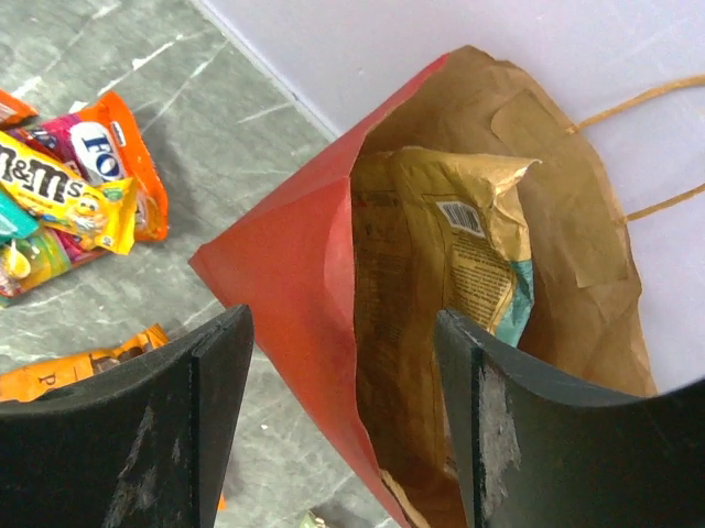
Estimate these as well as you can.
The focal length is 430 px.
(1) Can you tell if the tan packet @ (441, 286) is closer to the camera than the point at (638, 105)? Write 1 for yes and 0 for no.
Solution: 0
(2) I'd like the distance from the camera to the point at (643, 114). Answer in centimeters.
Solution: 25.4 cm.
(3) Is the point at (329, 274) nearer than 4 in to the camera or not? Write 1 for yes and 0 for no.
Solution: 0
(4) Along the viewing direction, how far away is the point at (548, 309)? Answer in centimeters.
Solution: 32.6 cm.
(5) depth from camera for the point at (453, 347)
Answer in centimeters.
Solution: 12.1 cm.
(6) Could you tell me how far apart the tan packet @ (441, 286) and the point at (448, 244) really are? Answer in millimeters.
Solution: 33 mm.
